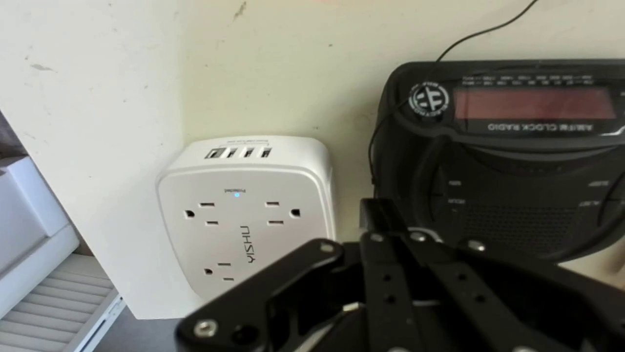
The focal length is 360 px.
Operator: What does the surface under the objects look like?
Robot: It is a plain, pale off-white surface with a few small marks on it.
Operator: Note to self: check how much farther the spot at pixel (254,134) is from the camera than the spot at pixel (294,195). Answer in a sentence.
Robot: The depth gap between the spot at pixel (294,195) and the farther spot at pixel (254,134) is 0.030 metres.
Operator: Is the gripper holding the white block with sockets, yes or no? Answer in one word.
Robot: No
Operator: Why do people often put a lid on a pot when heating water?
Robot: A lid keeps heat and steam in, so the water boils faster.
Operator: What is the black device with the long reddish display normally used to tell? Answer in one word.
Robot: Time
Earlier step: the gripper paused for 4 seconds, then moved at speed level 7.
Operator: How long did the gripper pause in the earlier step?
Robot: 4 seconds
